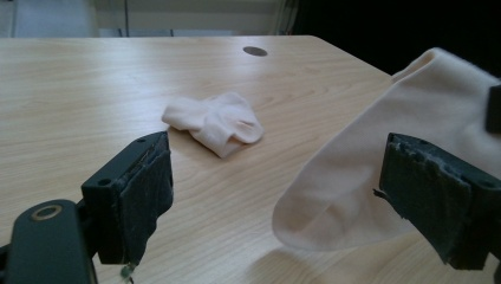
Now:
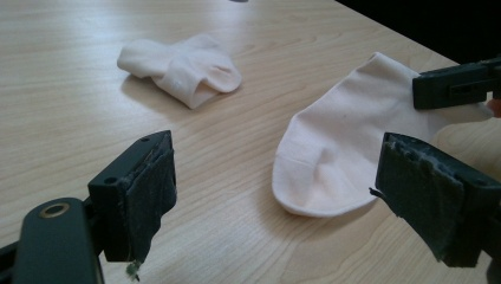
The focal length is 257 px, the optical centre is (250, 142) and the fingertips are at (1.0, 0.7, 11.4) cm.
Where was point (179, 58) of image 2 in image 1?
[212, 115]
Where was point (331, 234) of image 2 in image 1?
[339, 274]
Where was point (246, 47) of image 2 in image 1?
[266, 100]
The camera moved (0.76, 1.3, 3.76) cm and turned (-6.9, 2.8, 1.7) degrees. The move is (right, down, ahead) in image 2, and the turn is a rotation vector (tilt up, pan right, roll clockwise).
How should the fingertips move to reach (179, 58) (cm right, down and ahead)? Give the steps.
Match in image 1: (212, 115)
Lens distortion: small
Corrected for the turn = (212, 115) rotated by (6.9, -2.8, -1.7) degrees = (197, 84)
Parallax in y = 84 − 58 = 26 px
Pixels from centre = 84 − 142 = -58 px
Depth = (focal length × move down − pixels from centre × move ahead) ÷ parallax = (257 × 1.3 − (-58) × 3.76) ÷ 26 = (334.1 − (-218.08)) ÷ 26 = 552.18 ÷ 26 = 21.2 cm
Right of the camera = (x − centre x) × depth ÷ focal length = (179 − 250) × 21.2 ÷ 257 = -5.9 cm
Down from the camera = (y − centre y) × depth ÷ focal length = (58 − 142) × 21.2 ÷ 257 = -6.9 cm
From the fingertips = (right, down, depth) − fingertips = (-5.9, -6.9, 21.2) − (1.0, 0.7, 11.4) = (-6.9, -7.6, 9.8) cm
Between the fingers? no
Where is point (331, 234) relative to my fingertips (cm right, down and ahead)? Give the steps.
Match in image 1: (339, 274)
Lens distortion: small
Corrected for the turn = (339, 274) rotated by (6.9, -2.8, -1.7) degrees = (324, 233)
Parallax in x = 324 − 331 = -7 px, too small to triangulate
Depth by eye ≈ 15.4 cm
Right of the camera = (x − centre x) × depth ÷ focal length = (331 − 250) × 15.4 ÷ 257 = 4.9 cm
Down from the camera = (y − centre y) × depth ÷ focal length = (234 − 142) × 15.4 ÷ 257 = 5.5 cm
From the fingertips = (right, down, depth) − fingertips = (4.9, 5.5, 15.4) − (1.0, 0.7, 11.4) = (3.9, 4.8, 4.0) cm
Between the fingers? no
